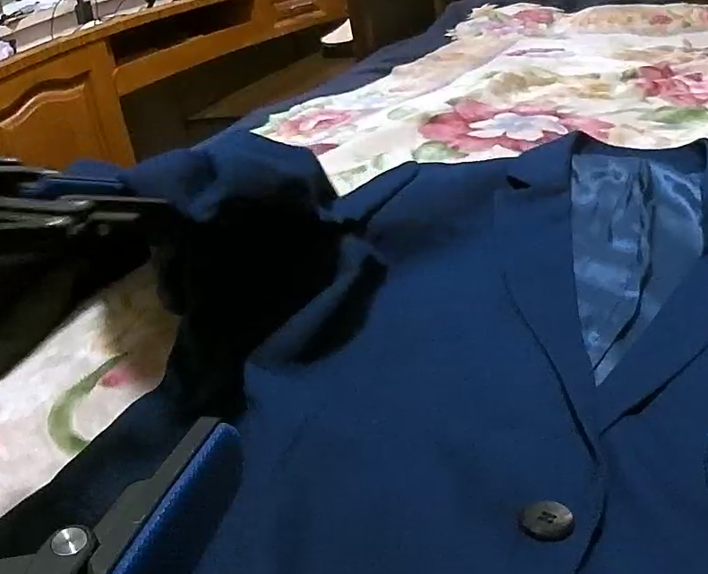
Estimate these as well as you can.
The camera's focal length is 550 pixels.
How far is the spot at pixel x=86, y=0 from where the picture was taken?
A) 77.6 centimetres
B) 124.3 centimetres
B)
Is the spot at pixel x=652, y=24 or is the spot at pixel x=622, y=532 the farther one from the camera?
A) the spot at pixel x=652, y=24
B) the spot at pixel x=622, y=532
A)
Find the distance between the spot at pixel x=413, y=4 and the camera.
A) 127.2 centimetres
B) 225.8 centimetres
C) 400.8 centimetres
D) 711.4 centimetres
A)
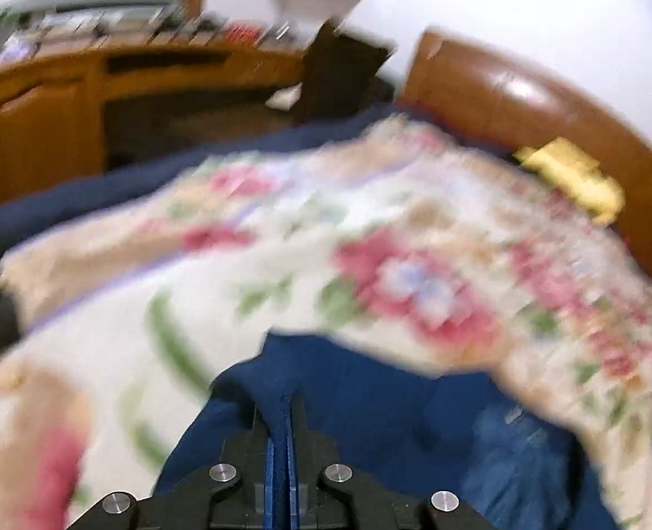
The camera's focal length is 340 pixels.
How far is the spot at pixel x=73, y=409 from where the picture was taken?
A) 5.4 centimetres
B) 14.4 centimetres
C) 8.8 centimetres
B)
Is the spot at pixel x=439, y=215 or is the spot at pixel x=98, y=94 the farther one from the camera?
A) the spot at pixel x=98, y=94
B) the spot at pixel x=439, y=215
A)
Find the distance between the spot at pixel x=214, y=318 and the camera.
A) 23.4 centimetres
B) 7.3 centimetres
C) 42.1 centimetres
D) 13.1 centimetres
A)
